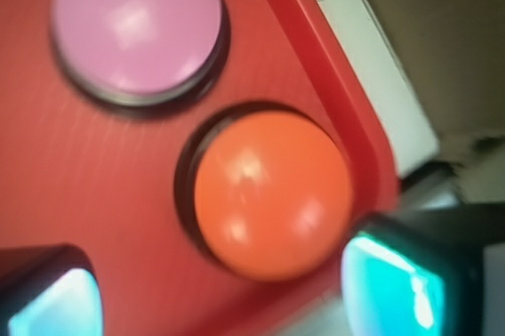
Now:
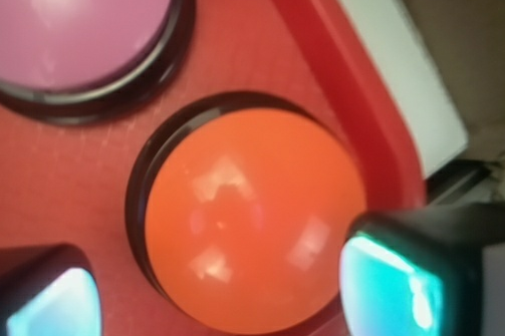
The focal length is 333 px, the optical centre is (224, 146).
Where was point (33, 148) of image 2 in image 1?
[105, 136]
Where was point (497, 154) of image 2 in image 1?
[459, 157]
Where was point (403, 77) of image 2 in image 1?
[385, 94]
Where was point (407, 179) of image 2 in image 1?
[384, 174]
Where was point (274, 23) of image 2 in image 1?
[287, 50]
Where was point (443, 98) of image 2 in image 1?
[418, 111]
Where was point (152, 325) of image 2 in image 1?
[186, 275]
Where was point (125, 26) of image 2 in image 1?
[185, 52]
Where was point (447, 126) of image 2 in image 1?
[420, 134]
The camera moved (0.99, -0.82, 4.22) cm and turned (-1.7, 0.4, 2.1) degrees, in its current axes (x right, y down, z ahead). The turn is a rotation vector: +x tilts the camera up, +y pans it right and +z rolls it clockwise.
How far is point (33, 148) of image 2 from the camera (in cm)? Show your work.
Match in image 1: (105, 136)
Lens distortion: too large to triangulate
Depth by eye: about 11.7 cm
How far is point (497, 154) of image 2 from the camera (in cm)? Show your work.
Match in image 1: (459, 157)
Lens distortion: too large to triangulate
Depth by eye: about 14.0 cm
